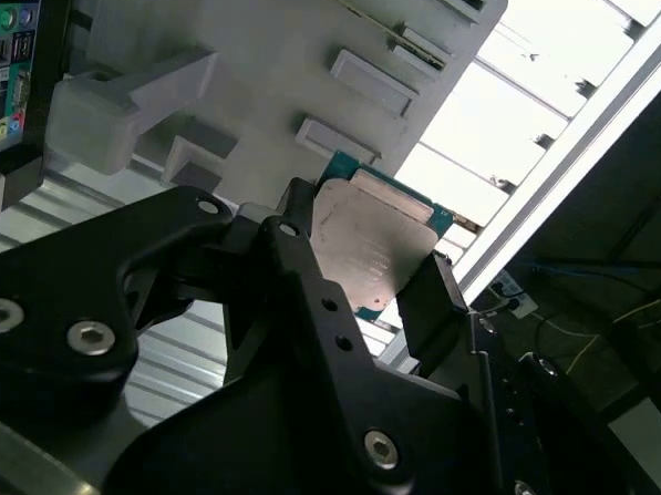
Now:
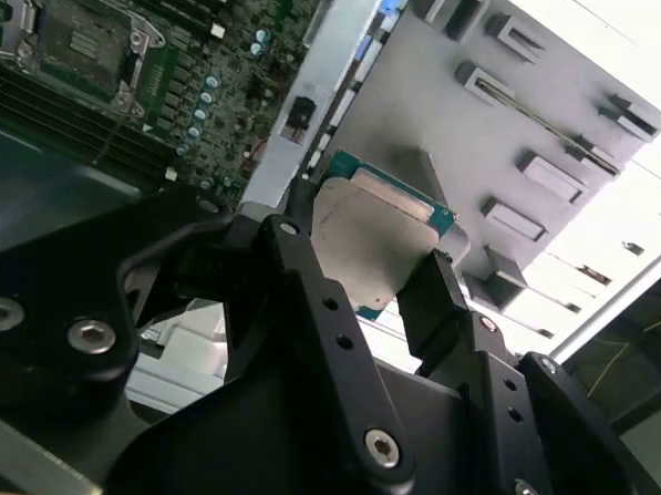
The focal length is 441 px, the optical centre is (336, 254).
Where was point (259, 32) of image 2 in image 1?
out of view
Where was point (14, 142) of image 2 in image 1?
out of view
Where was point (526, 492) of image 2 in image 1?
on the gripper
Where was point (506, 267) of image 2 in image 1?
hidden
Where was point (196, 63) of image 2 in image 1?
out of view
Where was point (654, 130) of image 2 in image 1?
[482, 3]
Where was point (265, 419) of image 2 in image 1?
on the gripper
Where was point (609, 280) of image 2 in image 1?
[481, 229]
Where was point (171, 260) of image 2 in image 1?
on the gripper
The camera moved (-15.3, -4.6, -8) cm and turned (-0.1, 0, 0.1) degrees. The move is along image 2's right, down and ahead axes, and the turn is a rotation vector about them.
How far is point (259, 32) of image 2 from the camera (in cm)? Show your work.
Match in image 1: out of view, so can't triangulate
Depth ≈ 29.7 cm
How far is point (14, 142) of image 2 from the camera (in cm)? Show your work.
Match in image 1: out of view, so can't triangulate
Depth ≈ 33.8 cm
